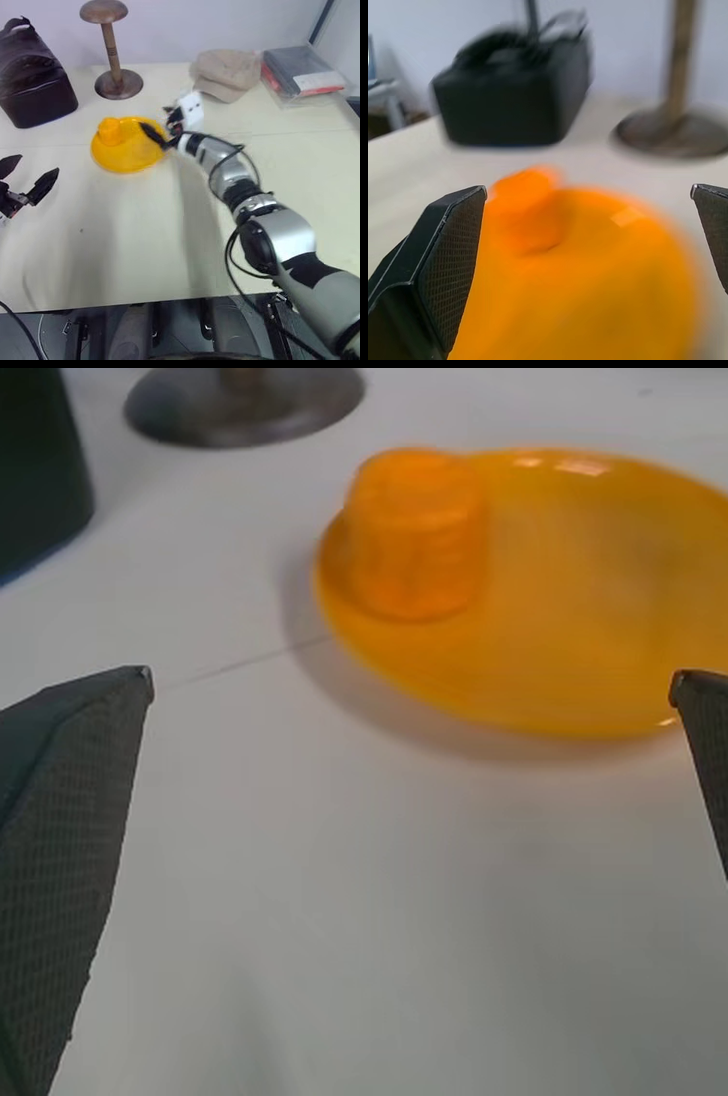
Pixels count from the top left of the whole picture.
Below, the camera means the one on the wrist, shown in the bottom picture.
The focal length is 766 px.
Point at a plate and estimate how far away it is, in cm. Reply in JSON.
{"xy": [636, 603], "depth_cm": 30.8}
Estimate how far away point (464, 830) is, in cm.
22.9
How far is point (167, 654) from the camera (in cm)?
30.6
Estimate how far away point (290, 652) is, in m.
0.303
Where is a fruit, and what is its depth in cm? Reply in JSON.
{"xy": [417, 529], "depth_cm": 28.4}
